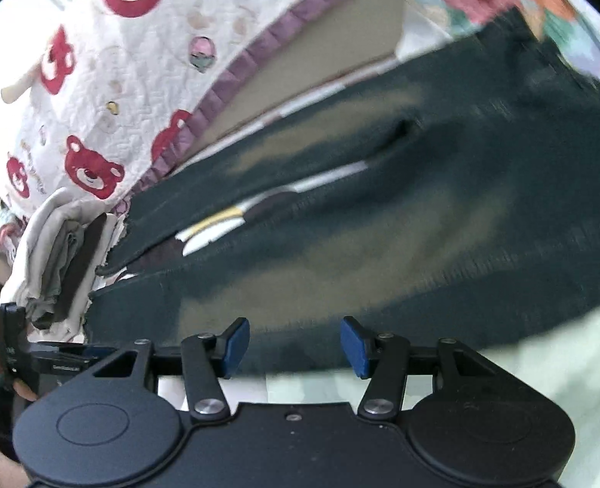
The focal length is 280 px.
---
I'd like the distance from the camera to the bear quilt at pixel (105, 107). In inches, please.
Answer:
21.2 inches
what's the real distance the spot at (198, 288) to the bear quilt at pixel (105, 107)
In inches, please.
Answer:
22.6 inches
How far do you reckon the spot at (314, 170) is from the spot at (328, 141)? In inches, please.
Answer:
2.1 inches
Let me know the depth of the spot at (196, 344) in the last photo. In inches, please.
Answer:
3.4 inches
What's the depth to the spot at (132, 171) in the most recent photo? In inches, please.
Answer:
27.7 inches
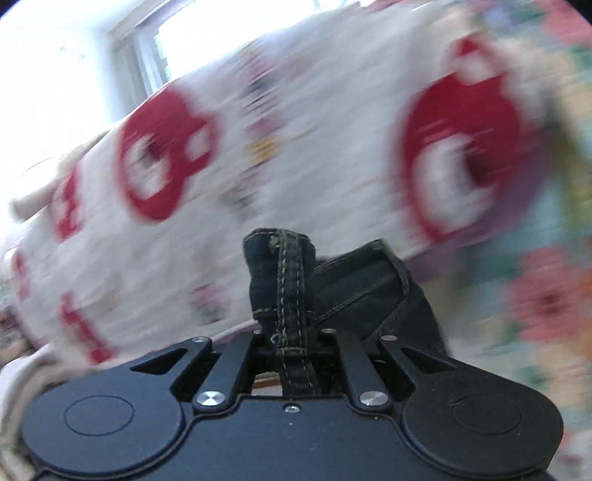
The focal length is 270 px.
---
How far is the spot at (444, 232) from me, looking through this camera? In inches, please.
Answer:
10.9 inches
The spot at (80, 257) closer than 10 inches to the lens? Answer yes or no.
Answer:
no
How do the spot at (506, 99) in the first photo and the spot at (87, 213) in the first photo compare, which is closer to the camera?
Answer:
the spot at (506, 99) in the first photo
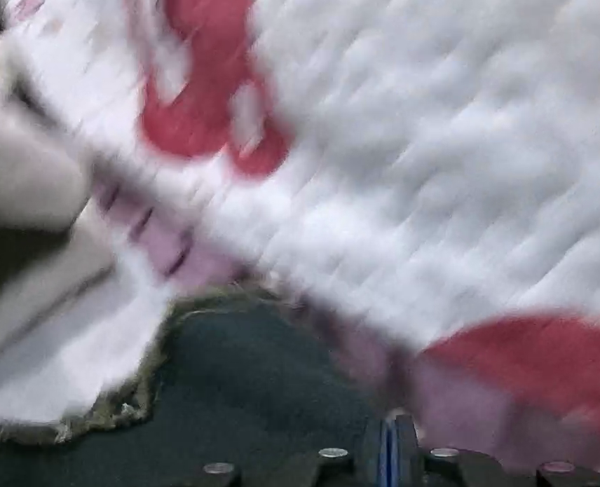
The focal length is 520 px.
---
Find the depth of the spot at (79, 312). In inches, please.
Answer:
12.6 inches
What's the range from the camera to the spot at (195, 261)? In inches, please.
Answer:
12.9 inches
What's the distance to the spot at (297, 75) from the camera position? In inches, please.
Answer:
8.8 inches
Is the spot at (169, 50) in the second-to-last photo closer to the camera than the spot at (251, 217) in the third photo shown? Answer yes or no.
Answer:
no
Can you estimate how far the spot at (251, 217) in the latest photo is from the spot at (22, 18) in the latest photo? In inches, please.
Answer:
18.8 inches
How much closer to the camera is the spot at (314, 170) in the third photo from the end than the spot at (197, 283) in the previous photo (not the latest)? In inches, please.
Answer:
2.9 inches
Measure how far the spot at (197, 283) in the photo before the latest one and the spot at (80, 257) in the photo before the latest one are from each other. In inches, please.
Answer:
12.7 inches
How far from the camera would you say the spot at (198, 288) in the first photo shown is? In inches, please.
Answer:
13.4 inches
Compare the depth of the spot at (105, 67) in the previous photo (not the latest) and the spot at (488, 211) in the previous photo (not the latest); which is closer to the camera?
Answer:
the spot at (488, 211) in the previous photo (not the latest)
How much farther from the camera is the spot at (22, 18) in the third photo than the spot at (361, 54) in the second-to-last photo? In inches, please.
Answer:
10.5 inches
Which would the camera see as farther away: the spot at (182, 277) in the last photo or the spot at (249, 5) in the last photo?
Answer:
the spot at (182, 277) in the last photo
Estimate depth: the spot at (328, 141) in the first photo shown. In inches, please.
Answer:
14.4 inches
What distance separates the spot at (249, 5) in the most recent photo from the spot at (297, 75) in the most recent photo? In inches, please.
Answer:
1.9 inches
